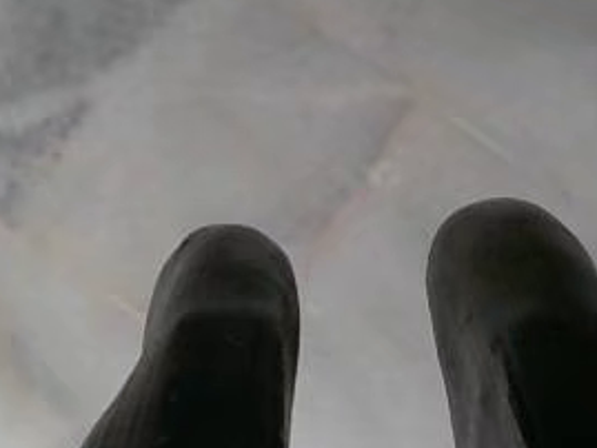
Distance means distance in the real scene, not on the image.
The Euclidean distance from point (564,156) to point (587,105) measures 3.8 cm.
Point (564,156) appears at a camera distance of 61.7 cm.
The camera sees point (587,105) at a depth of 61.3 cm.
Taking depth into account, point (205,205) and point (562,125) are 25.9 cm apart.
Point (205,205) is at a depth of 66.2 cm.
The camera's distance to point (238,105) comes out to 65.1 cm.
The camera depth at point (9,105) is 68.1 cm.
